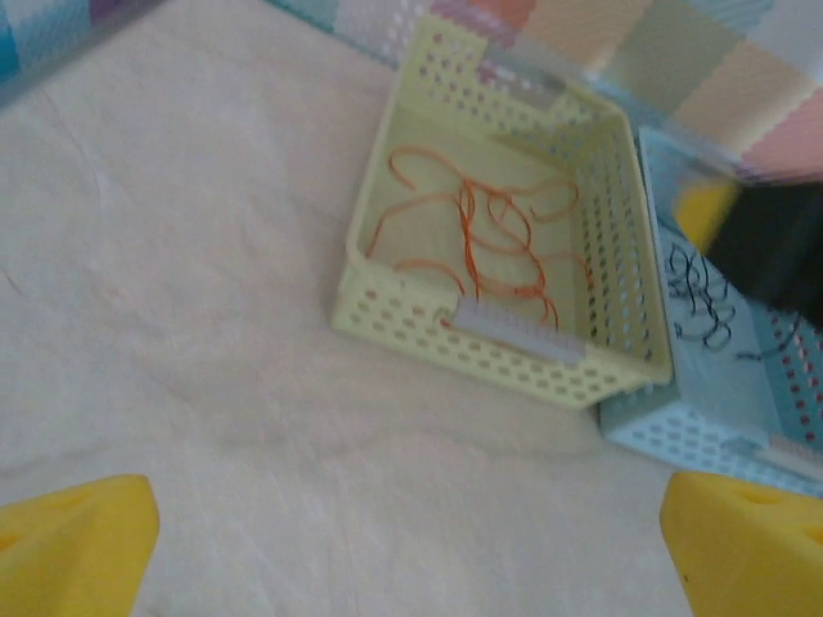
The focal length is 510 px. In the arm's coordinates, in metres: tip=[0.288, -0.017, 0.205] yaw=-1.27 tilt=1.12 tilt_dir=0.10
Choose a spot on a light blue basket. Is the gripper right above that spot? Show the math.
Light blue basket: pixel (675, 424)
Where the gripper would land: (252, 603)
Error right in the picture ≈ 0.235 m
Error up in the picture ≈ 0.099 m
Picture right, in the arm's axes = (cos(yaw), sin(yaw)) = (cos(-1.27), sin(-1.27)) = (0.296, -0.955)
Picture up, in the arm's axes = (-sin(yaw), cos(yaw)) = (0.955, 0.296)
Move = error right · picture right + error up · picture up = 0.235 · (0.296, -0.955) + 0.099 · (0.955, 0.296) = (0.164, -0.195) m
Goal = tip + move = (0.288, -0.017) + (0.164, -0.195) = (0.452, -0.212) m
Length of the move = √(0.164² + (-0.195)²) = 0.255 m
Lined up (within 0.02 m)? 0.255 ≥ 0.02, so no
